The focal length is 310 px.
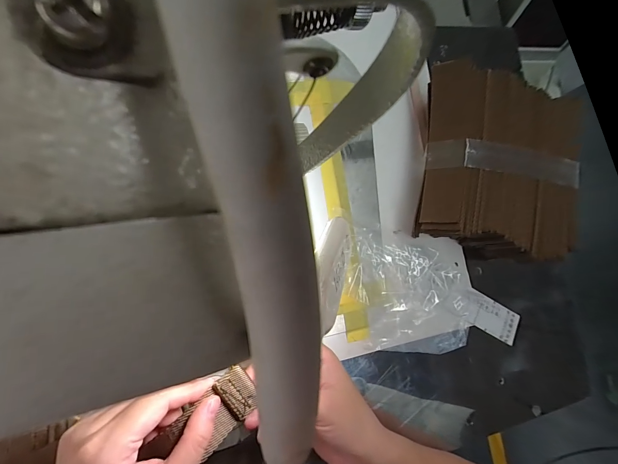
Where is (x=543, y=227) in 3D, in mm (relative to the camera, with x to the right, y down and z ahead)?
(209, -4, 275)

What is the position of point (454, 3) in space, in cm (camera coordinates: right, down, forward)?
(18.0, -28.1, 38.3)

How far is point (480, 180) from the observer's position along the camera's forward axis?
0.904 ft

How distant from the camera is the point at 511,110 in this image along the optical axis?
0.28m

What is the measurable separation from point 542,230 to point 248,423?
292mm

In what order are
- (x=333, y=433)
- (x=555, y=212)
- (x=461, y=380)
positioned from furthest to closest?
(x=461, y=380)
(x=555, y=212)
(x=333, y=433)

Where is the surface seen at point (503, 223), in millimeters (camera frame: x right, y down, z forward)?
(169, -7, 270)

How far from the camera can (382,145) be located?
0.34m

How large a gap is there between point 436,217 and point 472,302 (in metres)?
0.12

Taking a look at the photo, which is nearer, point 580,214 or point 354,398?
point 354,398

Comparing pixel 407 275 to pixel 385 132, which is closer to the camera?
pixel 407 275

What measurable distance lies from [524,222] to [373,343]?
176mm

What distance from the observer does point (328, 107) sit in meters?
0.31

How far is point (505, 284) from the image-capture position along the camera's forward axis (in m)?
0.34

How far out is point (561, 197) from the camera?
0.895ft

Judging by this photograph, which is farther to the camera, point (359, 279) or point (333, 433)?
point (359, 279)

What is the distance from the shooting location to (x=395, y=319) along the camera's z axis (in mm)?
300

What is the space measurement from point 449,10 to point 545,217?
0.29m

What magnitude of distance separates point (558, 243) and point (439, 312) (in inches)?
4.78

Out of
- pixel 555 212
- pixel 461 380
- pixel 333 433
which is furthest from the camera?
pixel 461 380

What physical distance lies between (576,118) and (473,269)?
0.541 feet

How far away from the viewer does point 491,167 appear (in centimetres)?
27.7

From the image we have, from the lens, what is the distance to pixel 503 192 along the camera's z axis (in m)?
0.27
